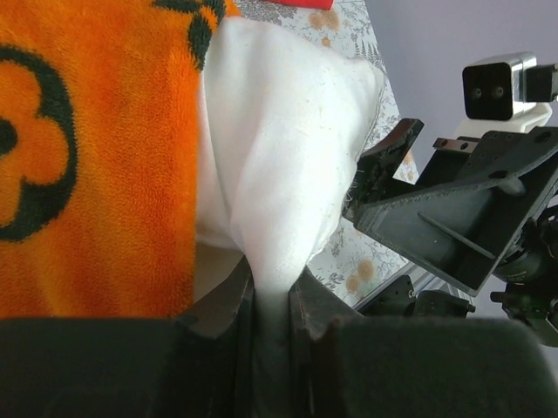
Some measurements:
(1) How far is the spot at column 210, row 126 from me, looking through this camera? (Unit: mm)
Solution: Roughly 148 millimeters from the viewpoint.
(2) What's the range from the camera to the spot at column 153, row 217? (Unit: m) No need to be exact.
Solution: The camera is 0.14 meters from the spot at column 153, row 217.
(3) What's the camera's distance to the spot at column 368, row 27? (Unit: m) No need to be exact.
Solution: 0.68 meters.
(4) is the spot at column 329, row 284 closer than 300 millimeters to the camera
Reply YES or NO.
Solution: NO
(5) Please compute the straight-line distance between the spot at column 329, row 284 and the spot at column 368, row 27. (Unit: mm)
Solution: Somewhere around 507 millimeters.
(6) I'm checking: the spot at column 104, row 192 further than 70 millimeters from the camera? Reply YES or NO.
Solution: YES
